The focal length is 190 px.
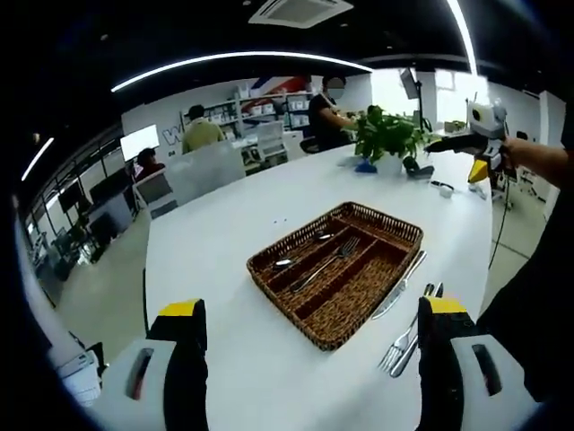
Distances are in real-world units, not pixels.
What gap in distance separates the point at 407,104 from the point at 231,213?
534.8cm

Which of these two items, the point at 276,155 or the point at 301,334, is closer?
the point at 301,334

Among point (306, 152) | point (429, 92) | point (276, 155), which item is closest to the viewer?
point (306, 152)

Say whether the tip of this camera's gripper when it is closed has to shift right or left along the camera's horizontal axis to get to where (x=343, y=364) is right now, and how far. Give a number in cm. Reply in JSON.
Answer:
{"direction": "right", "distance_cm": 6.3}

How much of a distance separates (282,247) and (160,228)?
66.7 cm

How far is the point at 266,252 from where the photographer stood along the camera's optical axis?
428mm

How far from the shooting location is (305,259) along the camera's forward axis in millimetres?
402

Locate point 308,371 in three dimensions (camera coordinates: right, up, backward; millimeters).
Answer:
(7, -233, -226)

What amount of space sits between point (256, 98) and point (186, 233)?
4.693 meters

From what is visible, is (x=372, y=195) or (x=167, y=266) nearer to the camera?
(x=167, y=266)

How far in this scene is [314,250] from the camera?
1.356 ft

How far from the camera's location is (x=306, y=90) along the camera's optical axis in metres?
4.648

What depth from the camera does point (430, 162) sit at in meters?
1.003

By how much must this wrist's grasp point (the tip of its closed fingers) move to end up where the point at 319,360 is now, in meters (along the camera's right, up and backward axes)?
(0.027, -0.171, -0.117)

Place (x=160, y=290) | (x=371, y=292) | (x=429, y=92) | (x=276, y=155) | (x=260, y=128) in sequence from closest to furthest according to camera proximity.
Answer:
(x=371, y=292), (x=160, y=290), (x=260, y=128), (x=276, y=155), (x=429, y=92)

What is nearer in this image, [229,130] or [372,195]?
[372,195]

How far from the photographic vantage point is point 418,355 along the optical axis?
0.212 metres

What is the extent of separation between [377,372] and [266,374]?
0.173 meters

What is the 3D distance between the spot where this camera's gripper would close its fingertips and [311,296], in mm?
198

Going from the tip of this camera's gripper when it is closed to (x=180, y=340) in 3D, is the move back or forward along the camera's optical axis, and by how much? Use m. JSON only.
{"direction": "back", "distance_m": 0.066}

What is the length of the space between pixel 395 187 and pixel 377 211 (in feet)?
1.053

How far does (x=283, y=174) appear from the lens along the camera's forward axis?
1012mm

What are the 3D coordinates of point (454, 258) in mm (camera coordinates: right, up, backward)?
(377, -93, -360)

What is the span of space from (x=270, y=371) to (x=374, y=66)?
253.61 inches

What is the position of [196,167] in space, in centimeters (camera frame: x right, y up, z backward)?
(-62.8, 31.2, -94.3)

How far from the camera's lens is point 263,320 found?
1.039 feet

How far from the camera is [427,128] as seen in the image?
8.401ft
